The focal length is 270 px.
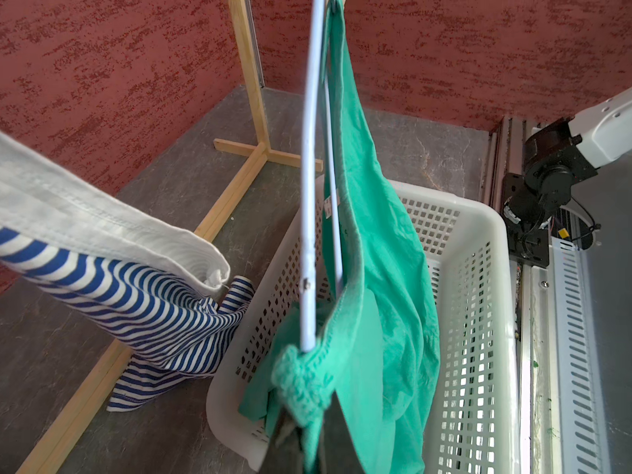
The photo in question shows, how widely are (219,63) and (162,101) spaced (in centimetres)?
21.7

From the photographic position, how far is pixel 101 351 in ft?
1.24

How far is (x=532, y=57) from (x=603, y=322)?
507 mm

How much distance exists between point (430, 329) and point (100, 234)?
0.999 feet

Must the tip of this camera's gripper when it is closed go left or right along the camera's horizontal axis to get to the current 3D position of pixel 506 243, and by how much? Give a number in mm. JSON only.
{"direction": "right", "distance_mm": 237}

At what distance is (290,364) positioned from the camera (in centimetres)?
6.9

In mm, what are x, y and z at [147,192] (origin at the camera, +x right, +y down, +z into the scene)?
(-365, -89, 564)

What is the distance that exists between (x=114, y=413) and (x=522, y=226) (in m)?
0.66

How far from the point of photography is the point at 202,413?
330 millimetres

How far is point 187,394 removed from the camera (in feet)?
1.13

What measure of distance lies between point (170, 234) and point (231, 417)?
18.5 centimetres

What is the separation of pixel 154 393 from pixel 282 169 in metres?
0.44

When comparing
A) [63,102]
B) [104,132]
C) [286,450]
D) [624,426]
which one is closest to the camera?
[286,450]

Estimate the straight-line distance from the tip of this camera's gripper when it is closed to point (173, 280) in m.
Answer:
0.12

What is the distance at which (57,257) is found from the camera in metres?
0.10

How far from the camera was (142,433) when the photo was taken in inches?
12.60

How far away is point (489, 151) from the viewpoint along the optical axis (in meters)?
0.61

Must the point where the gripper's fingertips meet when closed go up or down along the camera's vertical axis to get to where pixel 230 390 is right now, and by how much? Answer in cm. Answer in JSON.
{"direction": "down", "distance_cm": 9.2}

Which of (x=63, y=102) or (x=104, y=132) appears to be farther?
(x=104, y=132)

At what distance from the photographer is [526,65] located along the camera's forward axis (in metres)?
0.58

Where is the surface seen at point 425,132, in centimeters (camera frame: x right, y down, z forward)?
(26.2, -23.5, 64.8)

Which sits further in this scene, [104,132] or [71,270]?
[104,132]

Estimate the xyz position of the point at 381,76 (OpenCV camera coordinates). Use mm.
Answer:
(177, -407, 723)

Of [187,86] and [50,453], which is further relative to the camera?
[187,86]

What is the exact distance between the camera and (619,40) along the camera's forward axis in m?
0.51

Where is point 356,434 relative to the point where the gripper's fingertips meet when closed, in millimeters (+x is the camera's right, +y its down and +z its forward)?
(24, 50, 49)

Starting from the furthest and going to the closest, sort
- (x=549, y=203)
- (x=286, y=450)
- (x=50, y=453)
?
(x=549, y=203)
(x=50, y=453)
(x=286, y=450)
